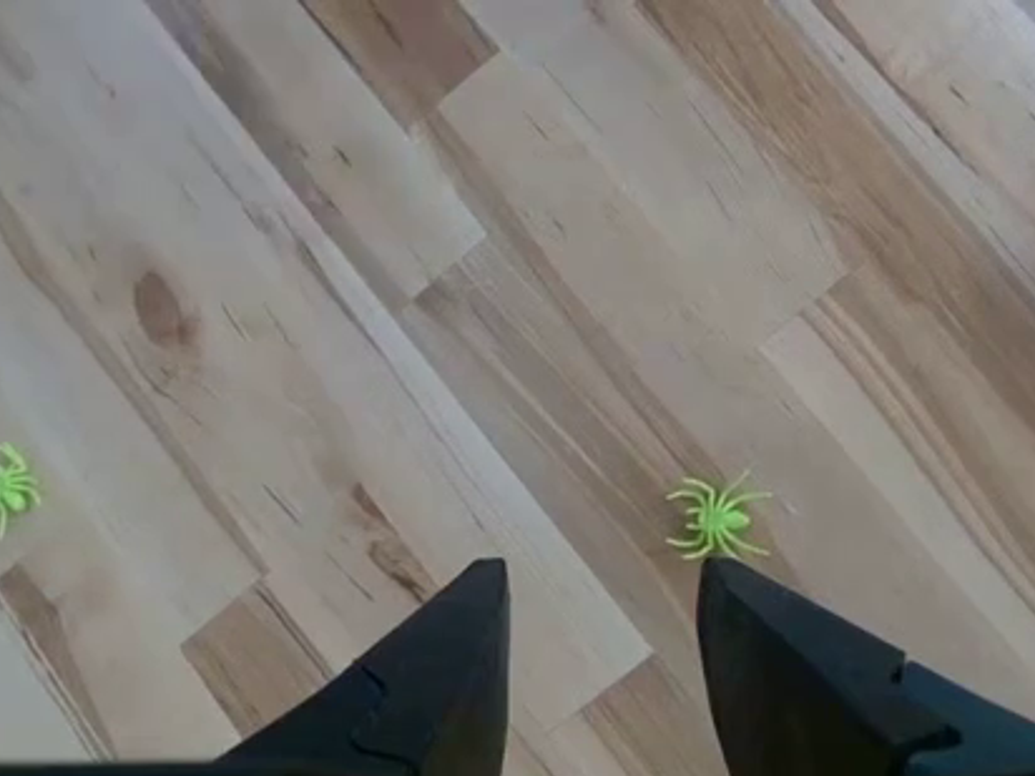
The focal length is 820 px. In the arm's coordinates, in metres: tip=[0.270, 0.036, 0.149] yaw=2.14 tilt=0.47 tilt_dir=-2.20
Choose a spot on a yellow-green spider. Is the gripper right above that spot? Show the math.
Yellow-green spider: pixel (722, 518)
Spot straight below the gripper: (658, 547)
Error right in the image ≈ 0.021 m
Error up in the image ≈ 0.009 m
Image right, in the arm's axes = (cos(yaw), sin(yaw)) = (cos(2.14), sin(2.14)) = (-0.539, 0.842)
Image up, in the arm's axes = (-sin(yaw), cos(yaw)) = (-0.842, -0.539)
Move = error right × image right + error up × image up = 0.021 × (-0.539, 0.842) + 0.009 × (-0.842, -0.539) = (-0.019, 0.013) m
Target = tip + move = (0.270, 0.036) + (-0.019, 0.013) = (0.251, 0.049) m
Distance to move = √((-0.019)² + 0.013²) = 0.023 m
Lined up (within 0.02 m)? 0.023 ≥ 0.02, so no
